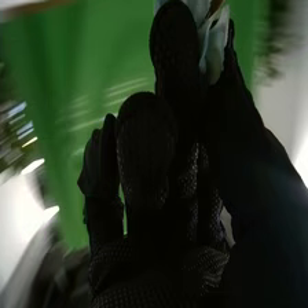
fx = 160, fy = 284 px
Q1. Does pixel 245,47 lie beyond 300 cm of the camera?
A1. No

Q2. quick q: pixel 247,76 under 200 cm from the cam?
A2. Yes

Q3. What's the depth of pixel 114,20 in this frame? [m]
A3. 1.080 m

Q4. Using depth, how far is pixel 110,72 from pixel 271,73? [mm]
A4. 2365 mm

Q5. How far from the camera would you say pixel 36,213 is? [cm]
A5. 312.4 cm

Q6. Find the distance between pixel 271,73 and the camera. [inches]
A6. 89.7 in

